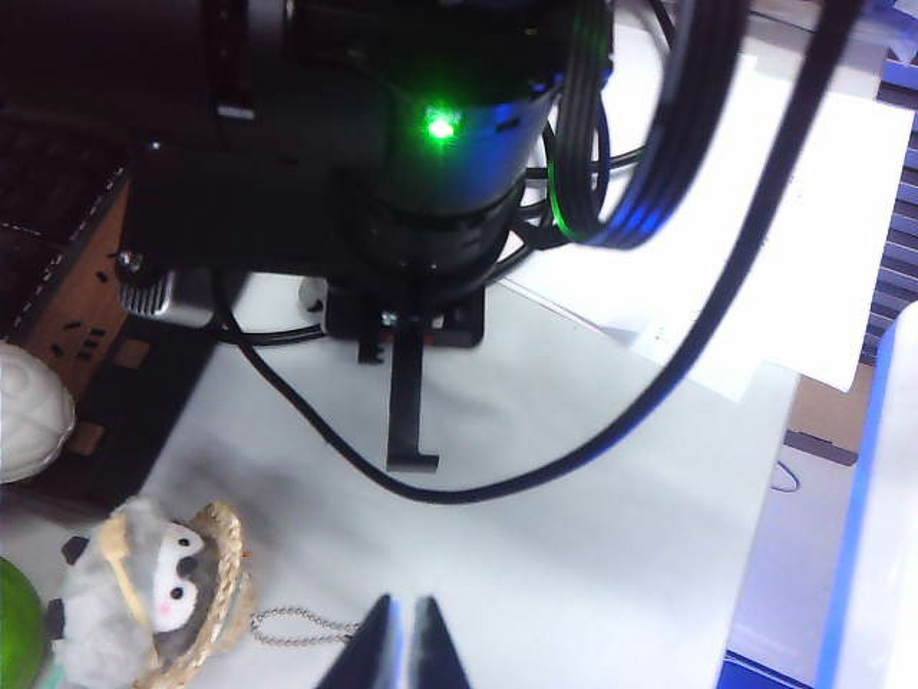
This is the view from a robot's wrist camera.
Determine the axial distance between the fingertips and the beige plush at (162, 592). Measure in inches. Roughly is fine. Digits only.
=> 4
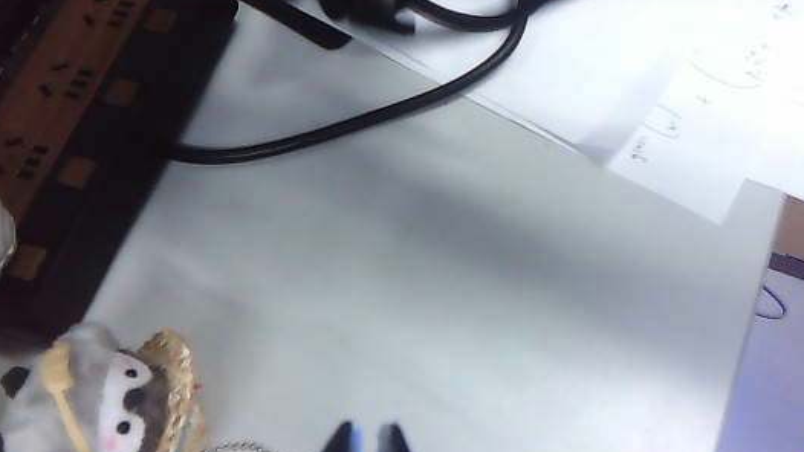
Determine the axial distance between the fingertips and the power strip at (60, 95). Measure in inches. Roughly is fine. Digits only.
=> 9
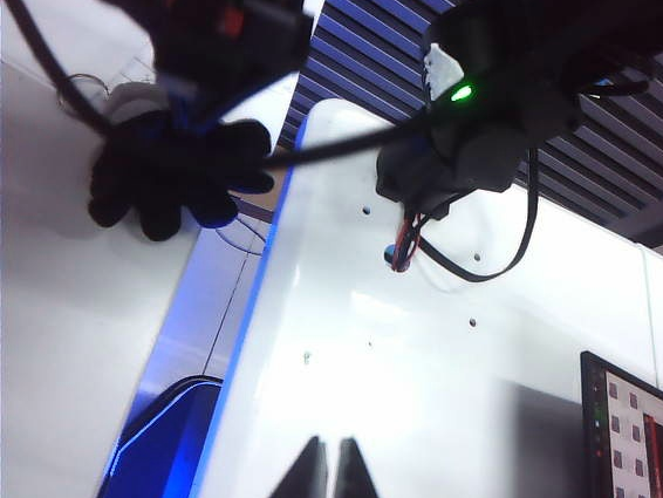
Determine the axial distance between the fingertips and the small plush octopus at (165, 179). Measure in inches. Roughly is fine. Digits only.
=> 7
